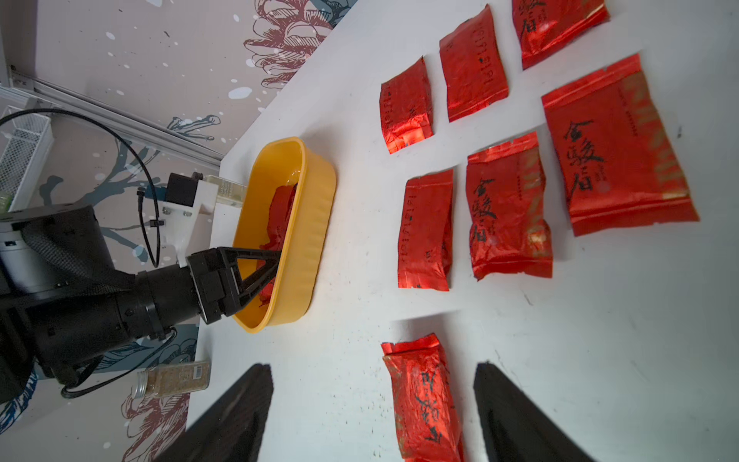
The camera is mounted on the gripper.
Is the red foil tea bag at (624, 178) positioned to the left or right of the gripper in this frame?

Right.

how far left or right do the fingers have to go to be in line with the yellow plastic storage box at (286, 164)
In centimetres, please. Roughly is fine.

Left 14 cm.

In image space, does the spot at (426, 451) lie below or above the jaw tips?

Below.

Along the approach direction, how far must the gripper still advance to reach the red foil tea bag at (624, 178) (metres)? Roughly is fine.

0.09 m.

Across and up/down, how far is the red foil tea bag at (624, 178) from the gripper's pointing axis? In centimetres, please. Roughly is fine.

Right 15 cm, up 4 cm.

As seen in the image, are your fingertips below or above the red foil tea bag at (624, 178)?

Below.

